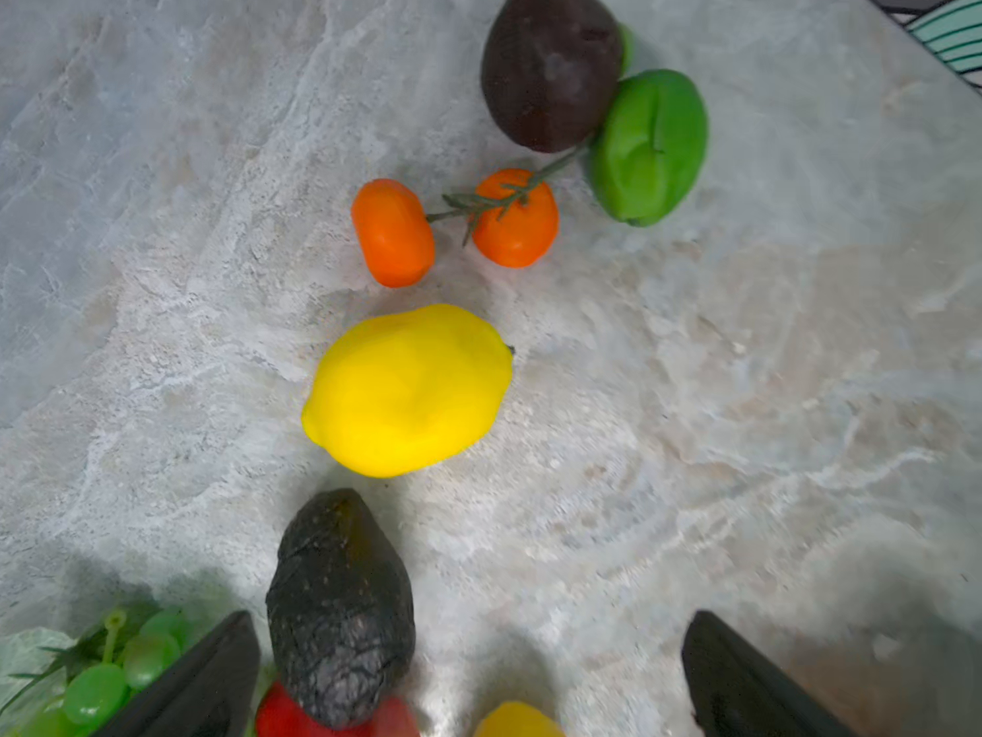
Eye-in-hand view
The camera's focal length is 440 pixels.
What direction, left or right, puts the gripper in line with the yellow lemon at pixel [516, 735]?
Answer: right
Vertical misalignment, gripper frame, to the yellow lemon at pixel [516, 735]: how much and which way, in cm? Round it.
Answer: down by 13
Robot self-check: advance 2 cm in gripper direction; still short of the yellow lemon at pixel [516, 735]? (yes/no)
Answer: Yes
